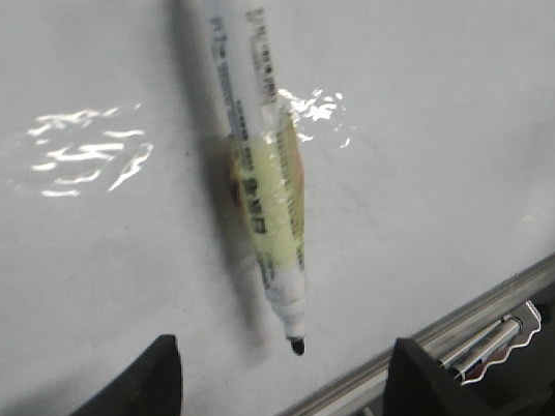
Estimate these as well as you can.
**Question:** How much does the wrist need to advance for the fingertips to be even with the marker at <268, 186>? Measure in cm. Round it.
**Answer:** 5

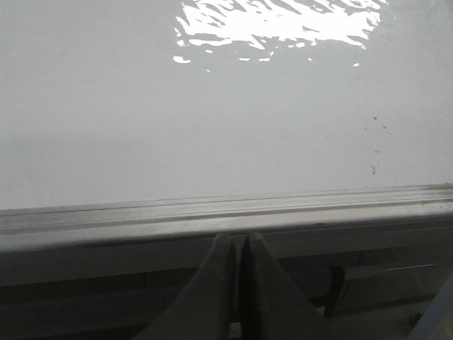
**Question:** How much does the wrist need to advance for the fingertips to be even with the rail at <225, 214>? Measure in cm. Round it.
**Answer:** 7

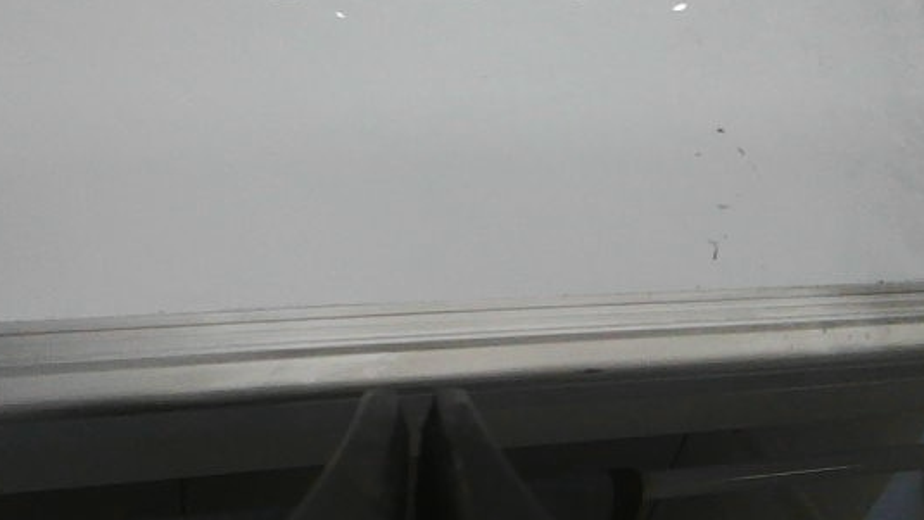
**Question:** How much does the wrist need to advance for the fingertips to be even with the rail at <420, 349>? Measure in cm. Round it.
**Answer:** 8

